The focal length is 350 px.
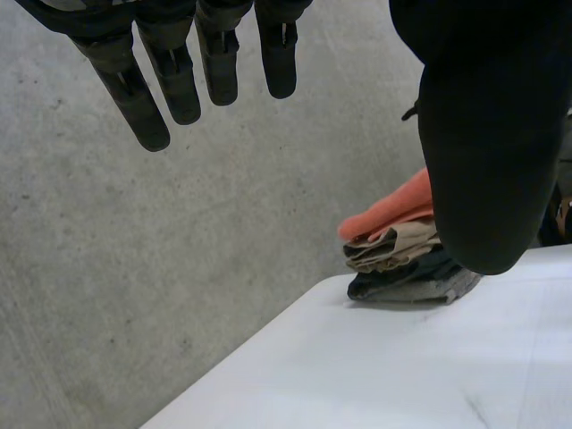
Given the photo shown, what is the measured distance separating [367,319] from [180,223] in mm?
414

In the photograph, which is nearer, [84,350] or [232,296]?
[84,350]

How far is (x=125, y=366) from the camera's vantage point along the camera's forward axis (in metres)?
0.599

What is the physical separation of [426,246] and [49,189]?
625 mm

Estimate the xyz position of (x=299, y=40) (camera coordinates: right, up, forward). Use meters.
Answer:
(0.043, 0.588, 1.159)

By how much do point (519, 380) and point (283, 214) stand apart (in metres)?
0.654

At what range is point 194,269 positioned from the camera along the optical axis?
0.726 metres

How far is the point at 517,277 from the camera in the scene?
1.834ft

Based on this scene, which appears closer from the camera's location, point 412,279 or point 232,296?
point 412,279

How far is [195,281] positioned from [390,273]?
38.6 cm

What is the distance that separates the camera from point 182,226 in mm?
729

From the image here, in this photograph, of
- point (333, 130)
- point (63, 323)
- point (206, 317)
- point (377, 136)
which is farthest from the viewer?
point (377, 136)

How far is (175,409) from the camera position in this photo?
1.967ft

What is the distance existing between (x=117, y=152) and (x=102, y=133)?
0.138 ft

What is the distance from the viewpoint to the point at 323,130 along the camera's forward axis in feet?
3.742

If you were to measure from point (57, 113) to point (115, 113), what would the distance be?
10.1 centimetres

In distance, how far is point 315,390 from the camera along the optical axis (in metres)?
0.485

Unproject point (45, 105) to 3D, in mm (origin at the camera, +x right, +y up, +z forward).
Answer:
(-415, 192, 597)

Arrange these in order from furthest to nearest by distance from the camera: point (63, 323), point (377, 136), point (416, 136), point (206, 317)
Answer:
point (416, 136), point (377, 136), point (206, 317), point (63, 323)

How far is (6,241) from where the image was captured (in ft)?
1.717

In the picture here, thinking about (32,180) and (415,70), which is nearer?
(32,180)

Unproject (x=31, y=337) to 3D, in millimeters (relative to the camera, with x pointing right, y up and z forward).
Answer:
(-381, -179, 520)

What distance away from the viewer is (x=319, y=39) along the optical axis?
4.075 ft
